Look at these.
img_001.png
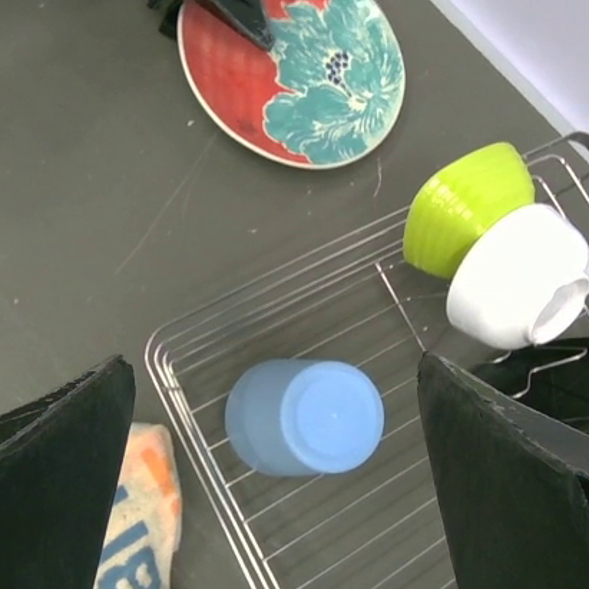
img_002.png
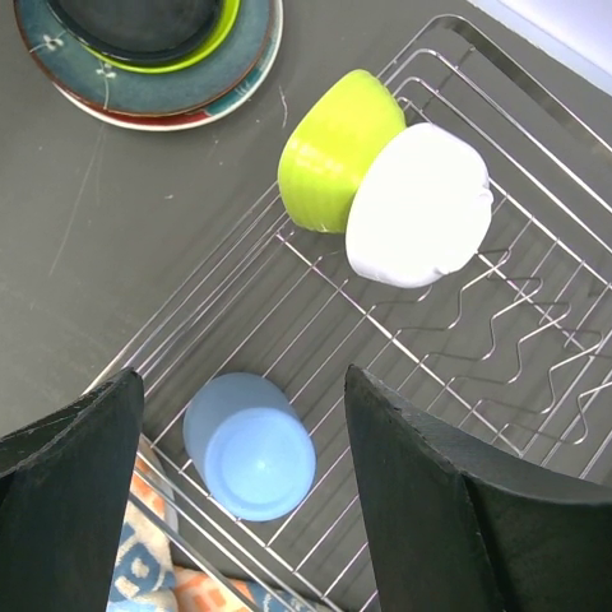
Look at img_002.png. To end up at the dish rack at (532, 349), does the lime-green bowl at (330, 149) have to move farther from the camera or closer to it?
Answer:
farther
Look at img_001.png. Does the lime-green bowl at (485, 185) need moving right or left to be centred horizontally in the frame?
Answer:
left
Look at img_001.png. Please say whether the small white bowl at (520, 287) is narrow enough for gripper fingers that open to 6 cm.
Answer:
no
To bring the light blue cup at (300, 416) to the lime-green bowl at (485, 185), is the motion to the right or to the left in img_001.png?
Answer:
right
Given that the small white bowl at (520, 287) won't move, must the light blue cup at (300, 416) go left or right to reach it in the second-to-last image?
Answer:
right
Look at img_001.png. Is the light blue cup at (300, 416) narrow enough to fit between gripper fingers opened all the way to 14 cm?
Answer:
yes
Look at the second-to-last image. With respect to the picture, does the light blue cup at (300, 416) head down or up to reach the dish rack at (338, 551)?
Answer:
down
